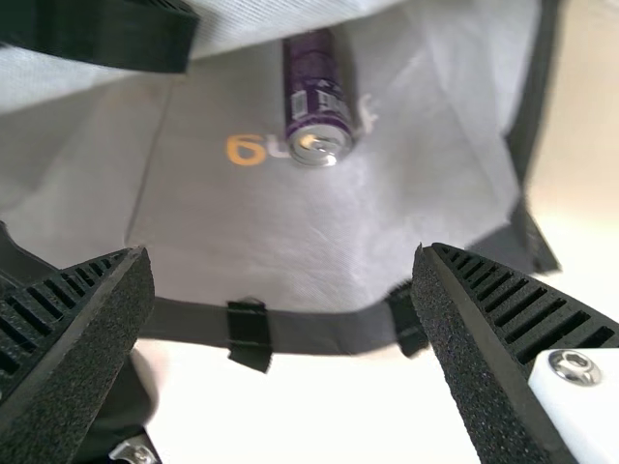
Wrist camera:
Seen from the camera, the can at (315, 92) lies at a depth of 32.9 centimeters.
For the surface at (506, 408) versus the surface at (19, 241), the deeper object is the surface at (19, 241).
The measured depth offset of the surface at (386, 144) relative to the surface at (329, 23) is 14.5 centimeters.
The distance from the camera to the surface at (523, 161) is 15.5 centimeters.
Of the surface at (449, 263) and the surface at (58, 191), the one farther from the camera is the surface at (58, 191).
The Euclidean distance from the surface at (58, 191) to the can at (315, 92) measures 21.2 centimeters.
